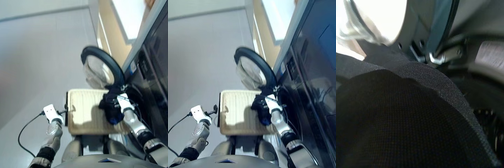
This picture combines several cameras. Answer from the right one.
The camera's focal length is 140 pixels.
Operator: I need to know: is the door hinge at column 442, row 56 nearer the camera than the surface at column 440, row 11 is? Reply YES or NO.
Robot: NO.
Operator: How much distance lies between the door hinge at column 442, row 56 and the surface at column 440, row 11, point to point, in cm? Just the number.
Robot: 6.2
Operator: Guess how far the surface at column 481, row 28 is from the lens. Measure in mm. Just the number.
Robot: 137
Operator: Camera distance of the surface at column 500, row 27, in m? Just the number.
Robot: 0.118
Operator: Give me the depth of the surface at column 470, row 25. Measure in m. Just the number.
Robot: 0.151
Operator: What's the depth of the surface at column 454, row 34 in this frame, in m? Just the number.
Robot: 0.174
